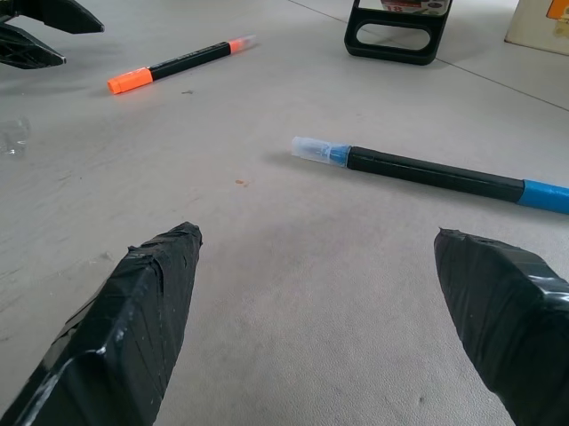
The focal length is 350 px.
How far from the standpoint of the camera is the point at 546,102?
253mm

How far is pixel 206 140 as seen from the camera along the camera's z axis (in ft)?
0.715

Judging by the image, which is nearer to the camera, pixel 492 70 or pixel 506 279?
pixel 506 279

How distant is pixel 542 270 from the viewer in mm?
68

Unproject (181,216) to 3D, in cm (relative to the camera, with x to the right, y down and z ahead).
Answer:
(-4.8, 0.2, 17.0)

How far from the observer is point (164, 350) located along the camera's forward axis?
0.239 ft

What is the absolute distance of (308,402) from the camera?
111 mm

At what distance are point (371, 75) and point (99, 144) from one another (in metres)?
0.211

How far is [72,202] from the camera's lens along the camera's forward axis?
0.179 meters

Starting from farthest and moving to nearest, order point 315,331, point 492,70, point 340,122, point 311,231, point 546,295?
point 492,70 → point 340,122 → point 311,231 → point 315,331 → point 546,295

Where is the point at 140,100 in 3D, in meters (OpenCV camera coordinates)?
(-0.103, -0.083, 0.258)

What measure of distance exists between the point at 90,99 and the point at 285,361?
9.48 inches

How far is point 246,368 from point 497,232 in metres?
0.126

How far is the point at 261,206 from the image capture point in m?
0.175

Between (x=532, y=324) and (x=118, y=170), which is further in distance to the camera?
(x=118, y=170)

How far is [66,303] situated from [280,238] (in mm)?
90

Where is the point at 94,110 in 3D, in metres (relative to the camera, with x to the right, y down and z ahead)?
(-0.132, -0.073, 0.248)

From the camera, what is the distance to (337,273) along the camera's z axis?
0.475 feet

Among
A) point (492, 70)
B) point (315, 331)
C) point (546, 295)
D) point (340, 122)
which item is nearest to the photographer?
point (546, 295)

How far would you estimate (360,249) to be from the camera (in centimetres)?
15.4

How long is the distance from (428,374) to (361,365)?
0.073 feet

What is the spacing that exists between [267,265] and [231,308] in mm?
24

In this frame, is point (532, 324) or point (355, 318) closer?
point (532, 324)
